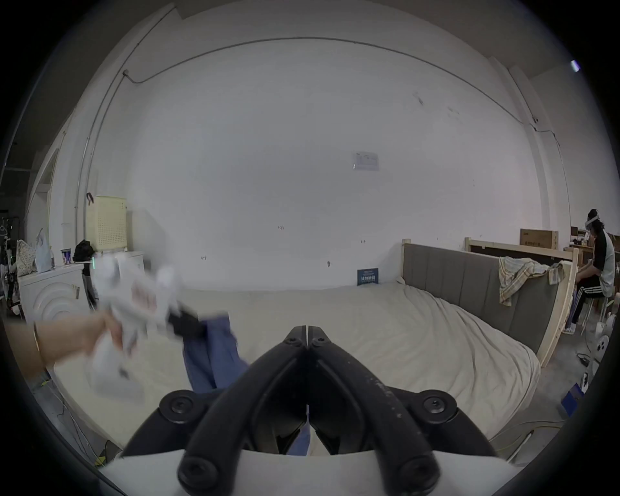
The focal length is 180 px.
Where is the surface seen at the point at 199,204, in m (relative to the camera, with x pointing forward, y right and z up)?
(1.246, -0.874, 0.349)

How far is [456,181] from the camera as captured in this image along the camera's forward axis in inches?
52.68

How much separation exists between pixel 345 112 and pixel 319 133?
1.029 ft

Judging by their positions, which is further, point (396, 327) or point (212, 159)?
point (212, 159)

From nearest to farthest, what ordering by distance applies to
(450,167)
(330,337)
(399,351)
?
(399,351) < (330,337) < (450,167)

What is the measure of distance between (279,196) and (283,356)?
1293 millimetres

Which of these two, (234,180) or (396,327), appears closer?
(396,327)

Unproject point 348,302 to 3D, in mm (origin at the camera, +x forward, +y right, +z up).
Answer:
(1012, 222, -307)

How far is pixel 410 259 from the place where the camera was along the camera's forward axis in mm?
1162

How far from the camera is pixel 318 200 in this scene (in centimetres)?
129.7

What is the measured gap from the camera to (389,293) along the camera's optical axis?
106.3cm

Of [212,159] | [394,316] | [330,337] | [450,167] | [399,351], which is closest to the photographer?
[399,351]

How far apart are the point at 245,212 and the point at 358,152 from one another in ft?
3.242

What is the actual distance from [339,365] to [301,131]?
1510 millimetres

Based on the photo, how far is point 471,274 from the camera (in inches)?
23.78

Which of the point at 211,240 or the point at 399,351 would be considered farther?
the point at 211,240

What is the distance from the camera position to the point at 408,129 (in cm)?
126.9

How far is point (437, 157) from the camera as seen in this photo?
51.49 inches

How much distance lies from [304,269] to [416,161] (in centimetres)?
132.4

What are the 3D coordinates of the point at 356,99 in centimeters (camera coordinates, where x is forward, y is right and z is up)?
(121.9, 40.7, 130.3)

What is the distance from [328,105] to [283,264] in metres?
1.352

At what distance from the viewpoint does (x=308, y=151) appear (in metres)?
1.256

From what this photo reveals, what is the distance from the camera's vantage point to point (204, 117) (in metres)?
1.159
